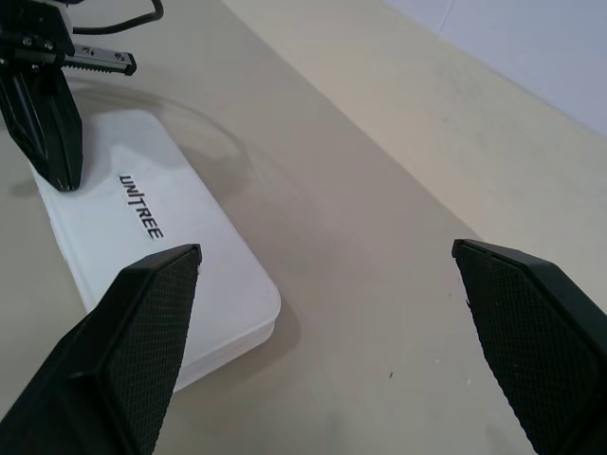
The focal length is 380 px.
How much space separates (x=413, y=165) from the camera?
39.2cm

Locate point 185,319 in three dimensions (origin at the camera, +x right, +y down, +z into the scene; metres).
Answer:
(-0.028, 0.023, 0.091)

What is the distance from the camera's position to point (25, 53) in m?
0.208

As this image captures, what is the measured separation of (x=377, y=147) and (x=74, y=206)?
292 millimetres

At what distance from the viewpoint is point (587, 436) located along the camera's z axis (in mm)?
61

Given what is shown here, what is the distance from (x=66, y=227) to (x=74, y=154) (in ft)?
0.150

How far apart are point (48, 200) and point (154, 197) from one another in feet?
0.192

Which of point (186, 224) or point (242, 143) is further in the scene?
point (242, 143)

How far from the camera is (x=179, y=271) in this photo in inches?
3.42

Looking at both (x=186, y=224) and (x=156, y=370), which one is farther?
(x=186, y=224)

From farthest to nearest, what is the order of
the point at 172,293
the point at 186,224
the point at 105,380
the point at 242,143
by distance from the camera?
the point at 242,143 → the point at 186,224 → the point at 172,293 → the point at 105,380

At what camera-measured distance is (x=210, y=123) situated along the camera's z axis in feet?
1.122

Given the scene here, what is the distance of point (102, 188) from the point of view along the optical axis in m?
0.229

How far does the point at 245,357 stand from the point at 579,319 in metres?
0.171

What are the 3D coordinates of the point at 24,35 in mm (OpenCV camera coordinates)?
(-151, -106, 204)

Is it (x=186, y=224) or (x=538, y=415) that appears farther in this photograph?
(x=186, y=224)

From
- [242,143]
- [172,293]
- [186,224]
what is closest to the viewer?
[172,293]

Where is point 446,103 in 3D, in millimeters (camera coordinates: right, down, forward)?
(204, -171, 515)

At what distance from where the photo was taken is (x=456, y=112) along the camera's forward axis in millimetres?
506

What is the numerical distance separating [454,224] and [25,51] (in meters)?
0.336

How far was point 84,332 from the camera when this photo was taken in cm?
6.1

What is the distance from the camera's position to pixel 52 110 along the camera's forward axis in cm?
21.9
